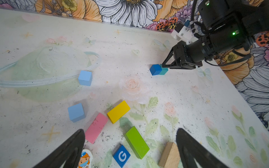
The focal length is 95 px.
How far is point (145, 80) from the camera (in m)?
0.359
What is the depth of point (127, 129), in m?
0.259
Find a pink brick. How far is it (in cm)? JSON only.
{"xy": [96, 127], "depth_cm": 22.9}
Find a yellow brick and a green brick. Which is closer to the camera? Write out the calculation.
Yellow brick: at (118, 111), depth ≈ 26.2 cm
Green brick: at (136, 142), depth ≈ 22.5 cm
Compare the depths: 22.5 < 26.2
Closer: green brick
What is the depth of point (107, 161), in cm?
21.6
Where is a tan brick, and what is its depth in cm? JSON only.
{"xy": [169, 155], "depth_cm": 22.9}
